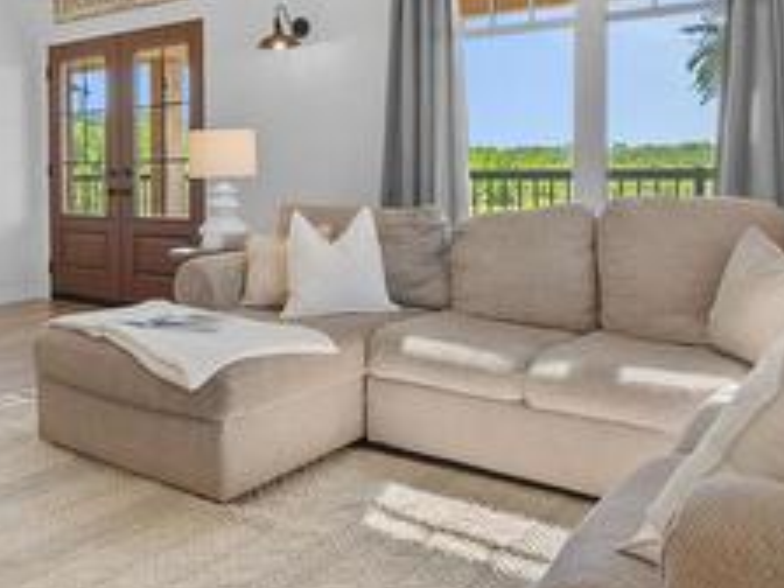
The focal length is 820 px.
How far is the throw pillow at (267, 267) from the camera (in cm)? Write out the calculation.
Opposite edges: (268, 234), (263, 308)
Actual size ≈ 32.4 cm
Apparent size = √((268 - 263)² + (308 - 234)²) = 74 px
Distance = focal length × actual size / apparent size = 820 × 32.4 / 74 = 359.0 cm
